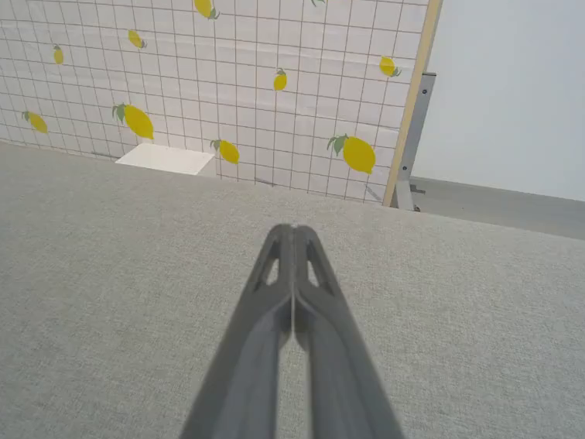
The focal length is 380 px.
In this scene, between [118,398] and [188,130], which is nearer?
[118,398]

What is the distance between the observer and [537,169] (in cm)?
101.2

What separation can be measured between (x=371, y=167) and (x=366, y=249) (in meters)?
0.587

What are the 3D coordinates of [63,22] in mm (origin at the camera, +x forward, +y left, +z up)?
(866, 555, 478)

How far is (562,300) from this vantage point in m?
0.335

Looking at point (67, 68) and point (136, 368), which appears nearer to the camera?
point (136, 368)

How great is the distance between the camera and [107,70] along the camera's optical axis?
3.002ft

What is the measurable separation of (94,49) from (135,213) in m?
0.732

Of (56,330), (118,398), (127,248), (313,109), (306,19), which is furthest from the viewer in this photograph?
(313,109)

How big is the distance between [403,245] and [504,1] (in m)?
0.765

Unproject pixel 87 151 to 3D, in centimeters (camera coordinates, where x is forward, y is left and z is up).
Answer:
(105.7, 58.4, 19.5)

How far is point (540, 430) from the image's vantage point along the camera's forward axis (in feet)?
0.772

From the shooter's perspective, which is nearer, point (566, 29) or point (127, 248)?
point (127, 248)

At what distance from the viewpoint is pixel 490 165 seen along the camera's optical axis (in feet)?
3.384

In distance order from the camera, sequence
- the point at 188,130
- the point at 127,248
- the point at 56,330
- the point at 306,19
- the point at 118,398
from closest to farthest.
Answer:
1. the point at 118,398
2. the point at 56,330
3. the point at 127,248
4. the point at 306,19
5. the point at 188,130

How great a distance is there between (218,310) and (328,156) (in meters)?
0.690

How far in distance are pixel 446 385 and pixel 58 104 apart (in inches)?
44.76

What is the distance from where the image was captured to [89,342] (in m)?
0.254

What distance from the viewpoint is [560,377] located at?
0.269 metres

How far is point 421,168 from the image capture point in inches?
42.41

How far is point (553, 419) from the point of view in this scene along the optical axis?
243mm

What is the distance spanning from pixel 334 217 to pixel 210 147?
2.141 feet

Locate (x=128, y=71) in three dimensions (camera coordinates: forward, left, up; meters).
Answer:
(0.905, 0.403, 0.365)
